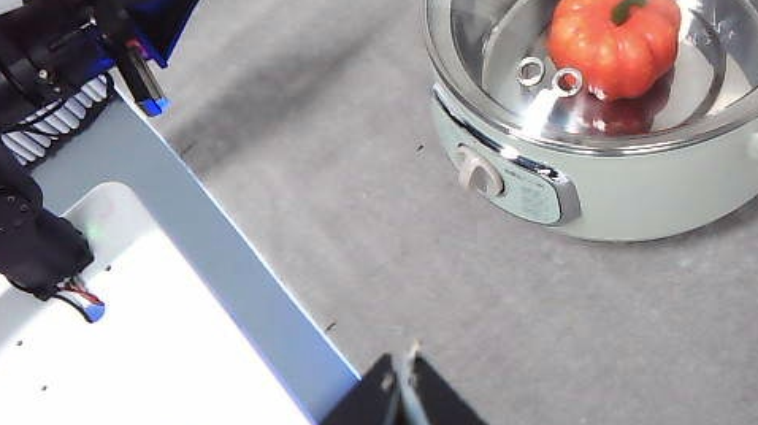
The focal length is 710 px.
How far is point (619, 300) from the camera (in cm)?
47.8
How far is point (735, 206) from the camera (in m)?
0.447
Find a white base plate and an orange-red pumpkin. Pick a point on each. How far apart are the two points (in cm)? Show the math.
White base plate: pixel (72, 378), depth: about 56.0 cm
Orange-red pumpkin: pixel (616, 32), depth: about 43.2 cm
Gap across the image: about 45.1 cm
Depth gap = 56.0 - 43.2 = 12.8 cm
Distance = sqrt(gap across the image^2 + depth gap^2) = sqrt(45.1^2 + 12.8^2) = 46.9 cm
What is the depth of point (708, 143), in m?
0.368
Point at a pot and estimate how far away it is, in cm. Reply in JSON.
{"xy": [673, 173], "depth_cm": 38.6}
